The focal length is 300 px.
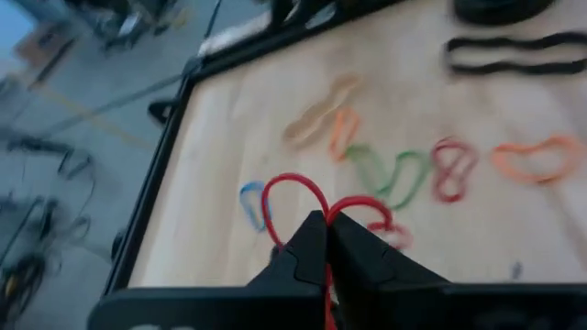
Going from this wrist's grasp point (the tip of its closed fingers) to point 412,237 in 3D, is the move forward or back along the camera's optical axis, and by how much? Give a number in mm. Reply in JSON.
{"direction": "forward", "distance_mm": 163}

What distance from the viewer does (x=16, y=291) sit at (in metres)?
1.904

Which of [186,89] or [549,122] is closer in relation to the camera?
[549,122]

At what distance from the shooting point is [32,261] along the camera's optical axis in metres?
1.991

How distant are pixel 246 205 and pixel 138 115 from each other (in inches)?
104.15

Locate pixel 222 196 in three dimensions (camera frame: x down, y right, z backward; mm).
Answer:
(39, -100, -405)

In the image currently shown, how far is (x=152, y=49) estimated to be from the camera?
3.399 meters

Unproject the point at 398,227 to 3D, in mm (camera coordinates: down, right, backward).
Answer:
(57, 98, -282)

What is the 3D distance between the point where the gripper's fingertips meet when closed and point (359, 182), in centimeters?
22.7

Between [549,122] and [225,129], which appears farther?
[225,129]

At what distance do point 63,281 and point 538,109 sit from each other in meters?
2.338

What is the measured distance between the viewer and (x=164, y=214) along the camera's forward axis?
435 mm

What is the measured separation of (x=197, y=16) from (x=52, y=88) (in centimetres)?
249.9

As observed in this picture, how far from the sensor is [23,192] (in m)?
2.672

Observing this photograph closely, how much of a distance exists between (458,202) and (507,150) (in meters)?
0.070

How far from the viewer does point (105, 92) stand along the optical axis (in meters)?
3.272

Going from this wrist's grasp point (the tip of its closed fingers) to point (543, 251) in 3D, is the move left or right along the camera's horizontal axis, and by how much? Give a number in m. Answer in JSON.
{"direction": "right", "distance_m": 0.180}

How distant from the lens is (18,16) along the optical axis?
4.046m

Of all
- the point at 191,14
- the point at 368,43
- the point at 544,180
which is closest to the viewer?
the point at 544,180

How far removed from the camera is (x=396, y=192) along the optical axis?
0.995 feet

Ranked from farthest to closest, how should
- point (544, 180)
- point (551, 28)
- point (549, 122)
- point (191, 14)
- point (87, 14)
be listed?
point (87, 14) → point (191, 14) → point (551, 28) → point (549, 122) → point (544, 180)

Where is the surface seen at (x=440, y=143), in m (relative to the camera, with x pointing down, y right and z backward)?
(-0.026, 0.153, -0.312)

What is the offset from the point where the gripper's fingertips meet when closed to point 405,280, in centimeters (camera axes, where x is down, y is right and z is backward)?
(0.3, 1.1, 5.2)

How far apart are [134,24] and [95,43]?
44.41 inches

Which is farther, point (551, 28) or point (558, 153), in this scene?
point (551, 28)

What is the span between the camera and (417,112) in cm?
34.7

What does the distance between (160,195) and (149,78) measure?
295.9cm
